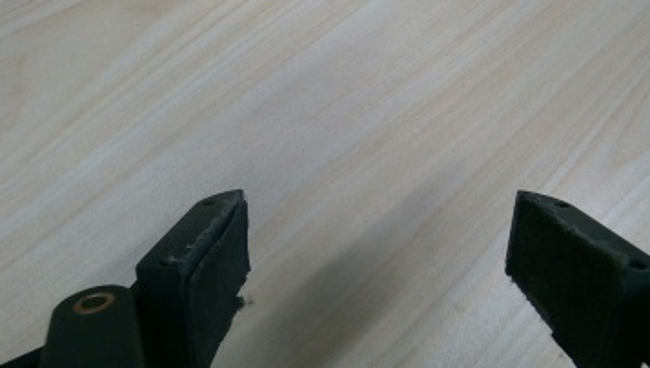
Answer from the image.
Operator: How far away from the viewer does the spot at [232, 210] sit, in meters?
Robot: 0.088
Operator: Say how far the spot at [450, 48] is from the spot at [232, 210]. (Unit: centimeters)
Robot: 12.2
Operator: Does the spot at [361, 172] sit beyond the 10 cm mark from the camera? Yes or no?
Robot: yes
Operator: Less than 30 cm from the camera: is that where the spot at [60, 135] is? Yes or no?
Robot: yes
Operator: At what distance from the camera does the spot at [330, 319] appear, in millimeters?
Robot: 134
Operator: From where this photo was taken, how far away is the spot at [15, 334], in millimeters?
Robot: 129
